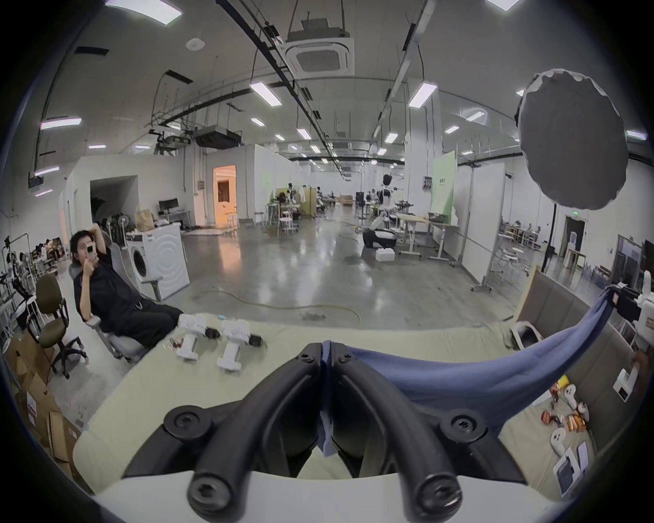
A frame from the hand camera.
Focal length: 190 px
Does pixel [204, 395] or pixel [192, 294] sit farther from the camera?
pixel [192, 294]

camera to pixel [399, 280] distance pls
about 8 feet

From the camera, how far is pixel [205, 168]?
about 19 feet

